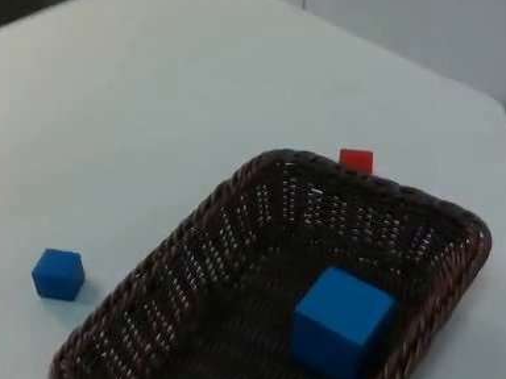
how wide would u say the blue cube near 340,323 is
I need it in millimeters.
54 millimeters

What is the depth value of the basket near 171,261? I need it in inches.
21.8 inches

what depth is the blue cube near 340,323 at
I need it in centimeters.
50.8 centimeters

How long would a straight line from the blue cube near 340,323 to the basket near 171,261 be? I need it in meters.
0.124 meters

